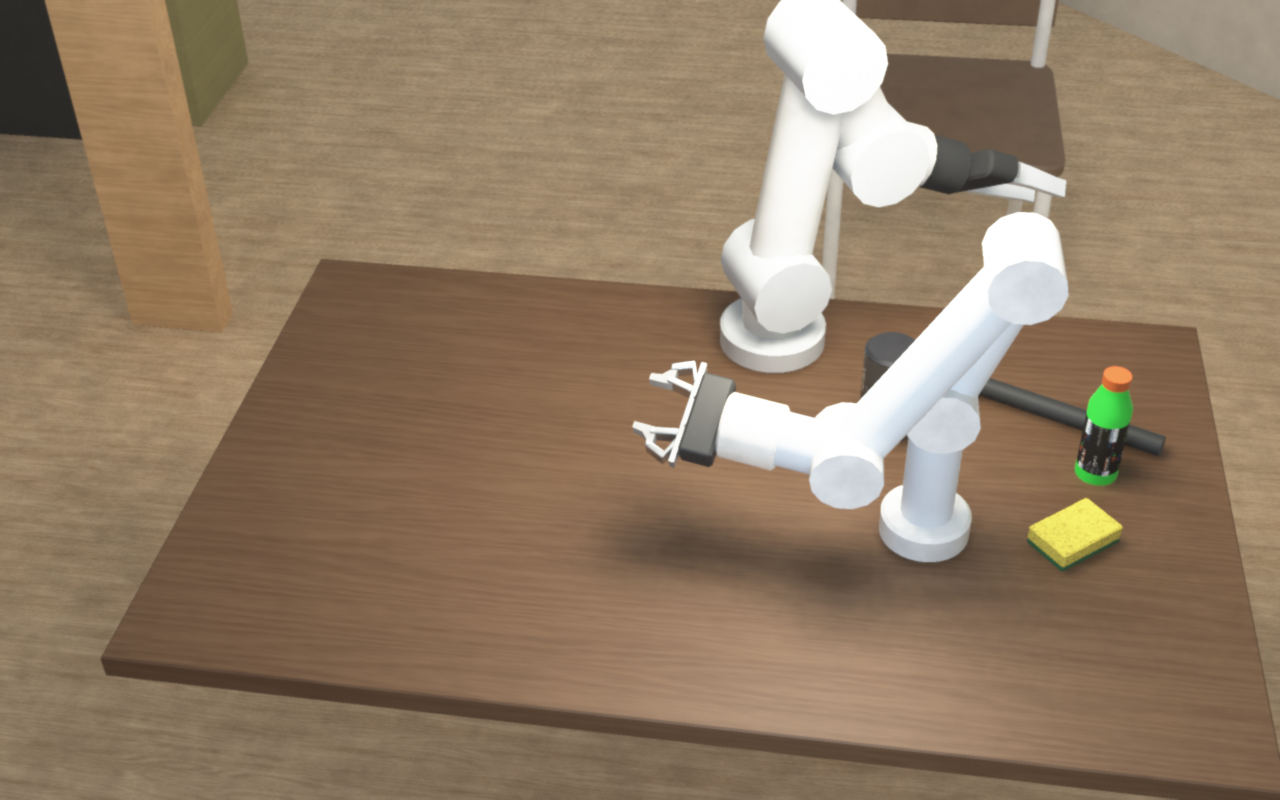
**Question:** Camera distance of the bottle located at (1105, 429)? I need it in feet.
**Answer:** 5.8 ft

**Question:** Ignore everything else; how wide is the sponge located at (1074, 534)? I need it in feet.
**Answer:** 0.2 ft

**Question:** how far away is the sponge located at (1074, 534) from the camera in this shot
I need it in feet.
**Answer:** 5.6 ft

